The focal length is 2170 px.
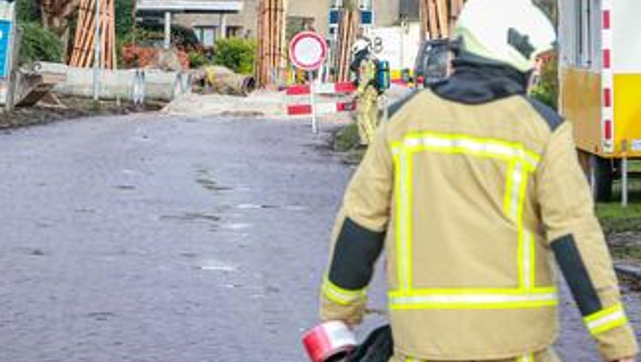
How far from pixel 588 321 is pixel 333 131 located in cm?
3712

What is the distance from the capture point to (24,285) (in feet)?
51.9

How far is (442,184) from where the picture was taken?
6048 mm

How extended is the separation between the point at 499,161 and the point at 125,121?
4021 cm

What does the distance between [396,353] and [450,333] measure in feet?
0.85

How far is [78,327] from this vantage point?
44.7ft

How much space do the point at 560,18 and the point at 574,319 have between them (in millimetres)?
11175

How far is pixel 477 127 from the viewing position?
6.04 metres

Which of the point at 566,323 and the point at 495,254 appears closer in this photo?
the point at 495,254

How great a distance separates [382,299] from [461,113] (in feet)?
30.5

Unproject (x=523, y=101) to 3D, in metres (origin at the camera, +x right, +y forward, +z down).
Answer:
(0.57, 6.09, -0.22)

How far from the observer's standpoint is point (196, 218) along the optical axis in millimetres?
21731

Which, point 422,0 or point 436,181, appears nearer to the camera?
point 436,181

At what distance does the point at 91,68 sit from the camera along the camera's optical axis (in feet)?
181

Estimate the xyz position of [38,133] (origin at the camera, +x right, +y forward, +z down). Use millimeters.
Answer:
(-5136, 39428, -865)

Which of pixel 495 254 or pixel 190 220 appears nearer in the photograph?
pixel 495 254

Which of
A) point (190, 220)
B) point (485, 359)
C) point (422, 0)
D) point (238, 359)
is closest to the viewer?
point (485, 359)

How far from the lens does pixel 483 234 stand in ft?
19.7

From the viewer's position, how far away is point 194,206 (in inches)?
915

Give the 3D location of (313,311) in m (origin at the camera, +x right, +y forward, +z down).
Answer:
(-0.05, 14.69, 0.88)

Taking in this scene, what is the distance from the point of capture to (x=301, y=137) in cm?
4109

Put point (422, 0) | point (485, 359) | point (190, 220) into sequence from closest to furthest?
1. point (485, 359)
2. point (190, 220)
3. point (422, 0)

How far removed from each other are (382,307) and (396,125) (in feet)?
28.7
